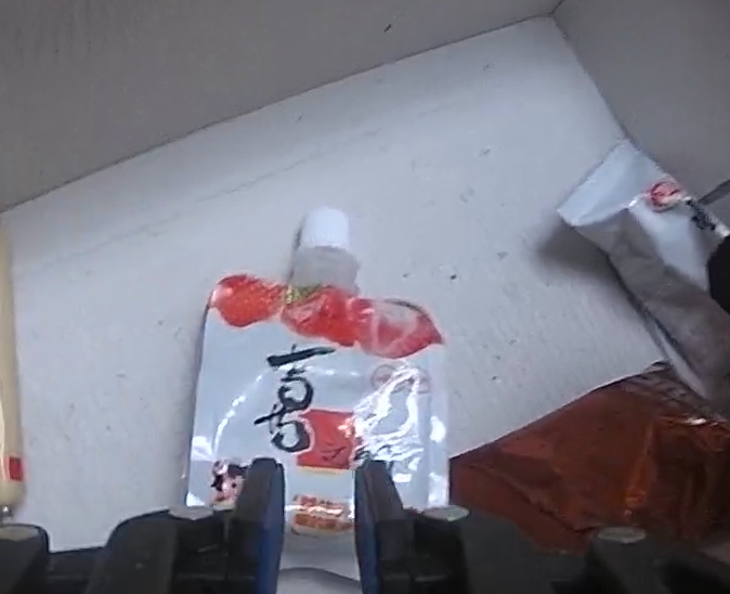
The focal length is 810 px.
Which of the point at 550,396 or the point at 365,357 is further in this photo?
the point at 550,396

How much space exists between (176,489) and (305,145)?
0.385 ft

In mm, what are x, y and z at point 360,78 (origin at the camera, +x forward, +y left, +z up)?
(276, 1, 76)

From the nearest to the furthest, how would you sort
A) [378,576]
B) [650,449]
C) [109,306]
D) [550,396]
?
[378,576]
[650,449]
[109,306]
[550,396]

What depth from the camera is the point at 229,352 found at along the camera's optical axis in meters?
0.212

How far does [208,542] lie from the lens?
107 mm

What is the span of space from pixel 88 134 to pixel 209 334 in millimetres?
66

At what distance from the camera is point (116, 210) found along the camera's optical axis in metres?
0.236

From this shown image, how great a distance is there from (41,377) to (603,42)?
0.779ft

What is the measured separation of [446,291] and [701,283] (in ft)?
0.284

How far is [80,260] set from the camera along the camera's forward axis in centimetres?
22.9

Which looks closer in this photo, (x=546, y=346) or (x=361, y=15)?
(x=361, y=15)

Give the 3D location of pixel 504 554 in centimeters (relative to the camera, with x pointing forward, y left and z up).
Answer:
(9.4, -1.7, -3.1)

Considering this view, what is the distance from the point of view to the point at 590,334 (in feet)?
0.909

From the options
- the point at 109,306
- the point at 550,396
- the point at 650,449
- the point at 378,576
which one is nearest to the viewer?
the point at 378,576

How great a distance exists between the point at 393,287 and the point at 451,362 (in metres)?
0.030

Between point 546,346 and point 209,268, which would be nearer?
point 209,268

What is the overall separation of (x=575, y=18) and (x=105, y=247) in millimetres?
203

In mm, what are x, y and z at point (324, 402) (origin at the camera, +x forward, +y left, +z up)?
(208, 10, -27)

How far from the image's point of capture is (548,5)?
11.95 inches

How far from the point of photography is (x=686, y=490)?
0.675ft

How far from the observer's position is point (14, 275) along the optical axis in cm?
22.1

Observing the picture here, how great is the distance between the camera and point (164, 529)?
0.319 ft
